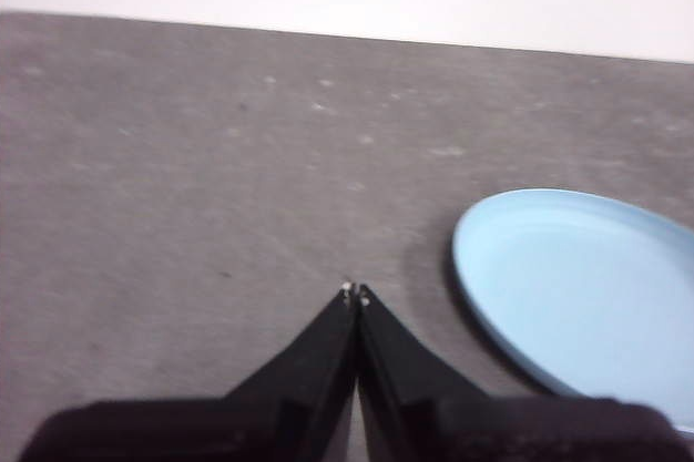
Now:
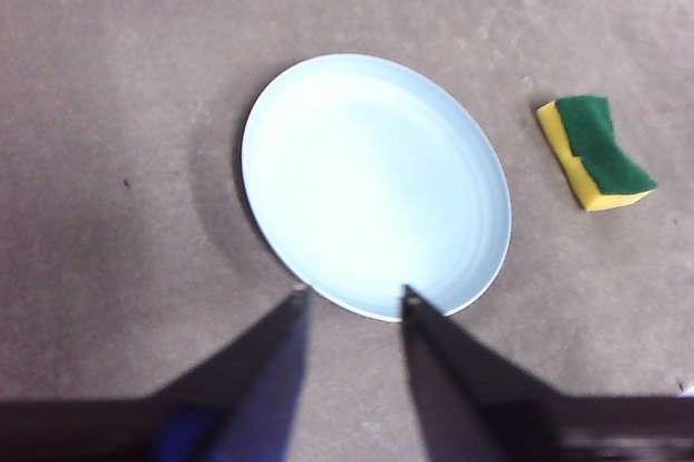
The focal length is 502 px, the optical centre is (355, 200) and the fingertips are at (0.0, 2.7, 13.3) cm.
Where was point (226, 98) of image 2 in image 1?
[435, 226]
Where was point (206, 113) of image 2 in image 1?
[418, 235]
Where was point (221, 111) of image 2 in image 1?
[431, 235]
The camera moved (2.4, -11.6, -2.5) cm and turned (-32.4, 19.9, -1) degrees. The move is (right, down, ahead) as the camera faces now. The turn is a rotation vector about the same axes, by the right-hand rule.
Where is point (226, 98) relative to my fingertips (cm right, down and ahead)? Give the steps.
In image 1: (435, 226)
Lens distortion: small
With the camera's turn undone = (435, 226) rotated by (32.4, -19.9, 1) degrees = (255, -87)
Disparity in y = -87 − 98 = -185 px
Pixels from centre = -87 − 200 = -287 px
Depth = (focal length × move down − pixels from centre × move ahead) / disparity = (502 × (-11.6) − (-287) × (-2.5)) / (-185) = (-5823.2 − 717.5) / (-185) = -6540.7 / (-185) = 35.4 cm
Right of the camera = (x − centre x) × depth / focal length = (226 − 355) × 35.4 / 502 = -9.1 cm
Down from the camera = (y − centre y) × depth / focal length = (98 − 200) × 35.4 / 502 = -7.2 cm
Offset = (right, down, depth) − fingertips = (-9.1, -7.2, 35.4) − (0.0, 2.7, 13.3) = (-9.1, -9.9, 22.1) cm
Between the fingers? no
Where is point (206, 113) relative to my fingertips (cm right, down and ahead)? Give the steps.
In image 1: (418, 235)
Lens distortion: small
With the camera's turn undone = (418, 235) rotated by (32.4, -19.9, 1) degrees = (235, -78)
Disparity in y = -78 − 113 = -191 px
Pixels from centre = -78 − 200 = -278 px
Depth = (focal length × move down − pixels from centre × move ahead) / disparity = (502 × (-11.6) − (-278) × (-2.5)) / (-191) = (-5823.2 − 695) / (-191) = -6518.2 / (-191) = 34.1 cm
Right of the camera = (x − centre x) × depth / focal length = (206 − 355) × 34.1 / 502 = -10.1 cm
Down from the camera = (y − centre y) × depth / focal length = (113 − 200) × 34.1 / 502 = -5.9 cm
Offset = (right, down, depth) − fingertips = (-10.1, -5.9, 34.1) − (0.0, 2.7, 13.3) = (-10.1, -8.6, 20.8) cm
Between the fingers? no
